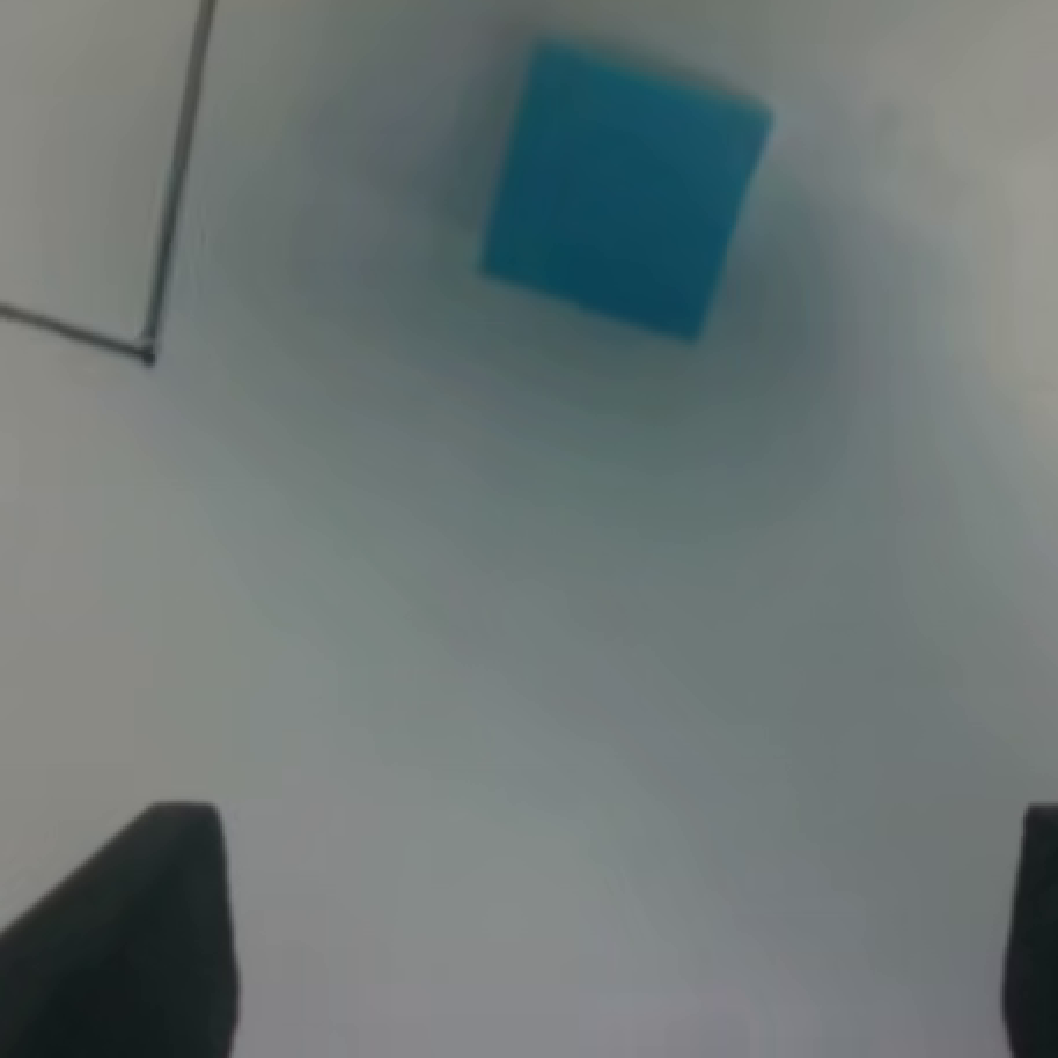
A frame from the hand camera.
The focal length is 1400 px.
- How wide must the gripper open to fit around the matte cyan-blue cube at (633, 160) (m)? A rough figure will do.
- 0.04 meters
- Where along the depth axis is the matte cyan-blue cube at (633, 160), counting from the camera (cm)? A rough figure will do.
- 25 centimeters
